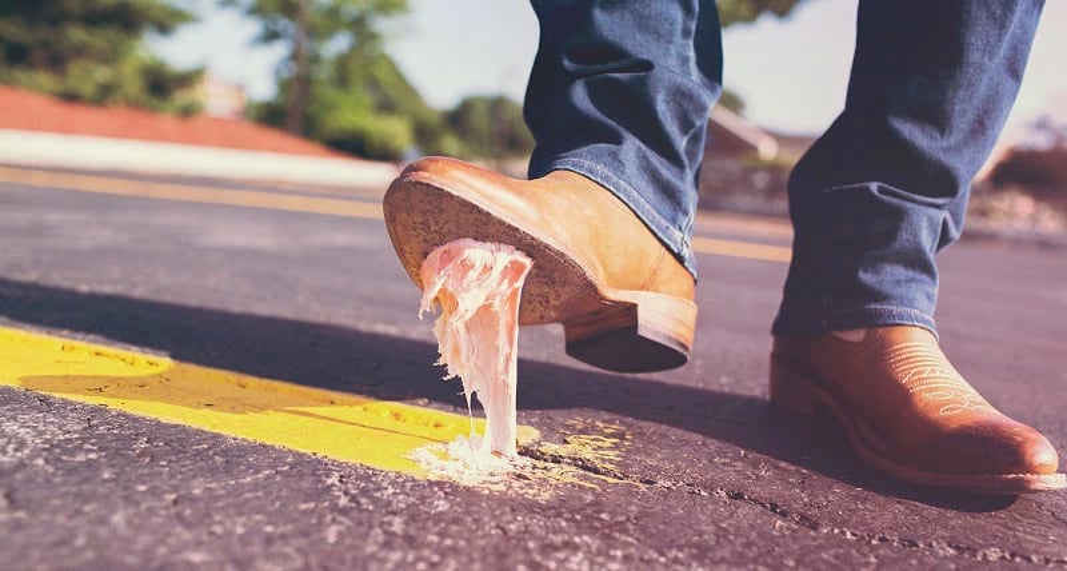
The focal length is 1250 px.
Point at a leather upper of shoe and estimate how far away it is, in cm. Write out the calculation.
Pixel: (570, 224)
Edge pixels: (418, 160), (692, 280)
Size in pixels = sqrt((692 - 418)^2 + (280 - 160)^2) = 299 px
Physical size ≈ 21.3 cm
Depth = focal length * physical size / size in pixels = 1250 * 21.3 / 299 = 89.0 cm
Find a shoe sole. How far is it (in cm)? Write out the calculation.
Pixel: (548, 279)
Edge pixels: (386, 194), (687, 359)
Size in pixels = sqrt((687 - 386)^2 + (359 - 194)^2) = 343 px
Physical size ≈ 24.1 cm
Depth = focal length * physical size / size in pixels = 1250 * 24.1 / 343 = 87.8 cm
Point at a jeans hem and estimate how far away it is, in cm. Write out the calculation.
Pixel: (628, 199)
Edge pixels: (556, 158), (695, 258)
Size in pixels = sqrt((695 - 556)^2 + (258 - 158)^2) = 171 px
Physical size ≈ 13.0 cm
Depth = focal length * physical size / size in pixels = 1250 * 13.0 / 171 = 95.0 cm
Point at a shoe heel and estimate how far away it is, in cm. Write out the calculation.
Pixel: (634, 332)
Edge pixels: (567, 340), (695, 326)
Size in pixels = sqrt((695 - 567)^2 + (340 - 326)^2) = 129 px
Physical size ≈ 9.7 cm
Depth = focal length * physical size / size in pixels = 1250 * 9.7 / 129 = 94.0 cm
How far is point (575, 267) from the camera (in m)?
0.849
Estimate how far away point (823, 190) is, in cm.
102.7
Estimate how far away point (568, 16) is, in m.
0.997
